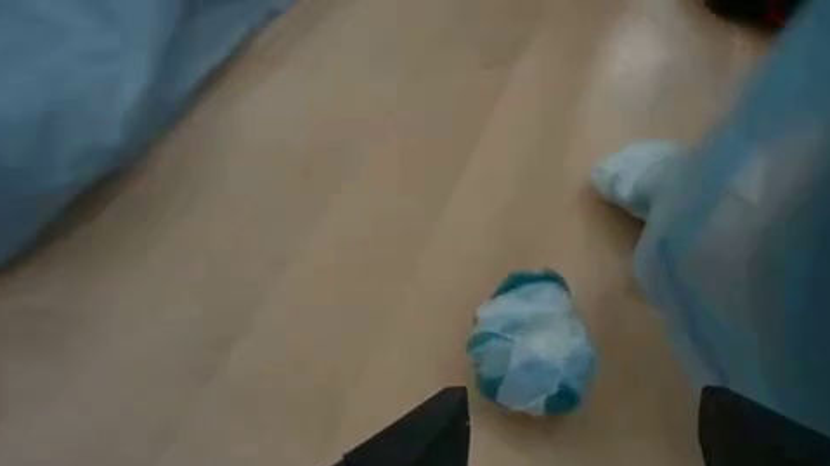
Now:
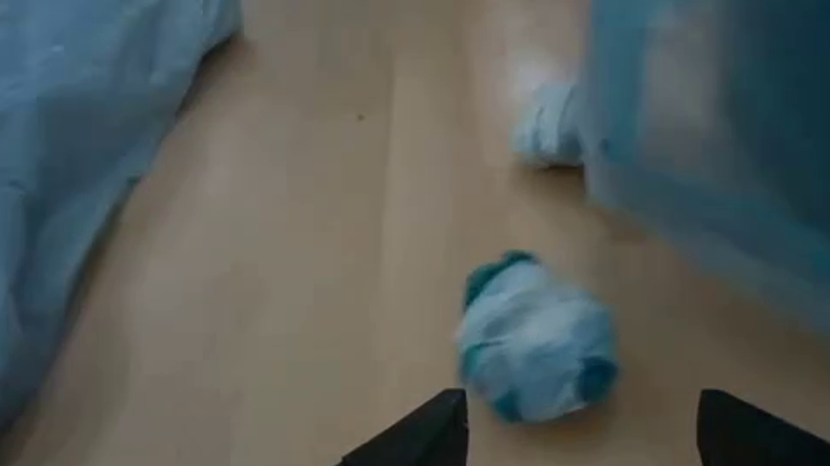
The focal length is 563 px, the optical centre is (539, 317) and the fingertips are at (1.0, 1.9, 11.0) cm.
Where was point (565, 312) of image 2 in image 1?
[567, 344]
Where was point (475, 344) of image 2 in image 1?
[489, 331]
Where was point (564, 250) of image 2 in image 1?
[590, 287]
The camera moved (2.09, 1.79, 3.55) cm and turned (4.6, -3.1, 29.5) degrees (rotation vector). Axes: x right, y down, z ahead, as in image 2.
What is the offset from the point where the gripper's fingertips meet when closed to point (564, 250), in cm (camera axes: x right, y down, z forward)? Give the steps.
In image 1: (590, 287)
Lens distortion: small
With the camera's turn undone = (590, 287) rotated by (-4.6, 3.1, -29.5) degrees = (609, 301)
Disparity in y = 301 - 250 = 51 px
Pixels from centre = 301 - 317 = -16 px
Depth = (focal length * move down - pixels from centre * move ahead) / disparity = (563 * 1.79 - (-16) * 3.55) / 51 = (1007.77 - (-56.8)) / 51 = 1064.57 / 51 = 20.9 cm
Right of the camera = (x - centre x) * depth / focal length = (564 - 539) * 20.9 / 563 = 0.9 cm
Down from the camera = (y - centre y) * depth / focal length = (250 - 317) * 20.9 / 563 = -2.5 cm
Offset = (right, down, depth) - fingertips = (0.9, -2.5, 20.9) - (1.0, 1.9, 11.0) = (-0.1, -4.4, 9.9) cm
Would the fingertips close on that exact spot? no
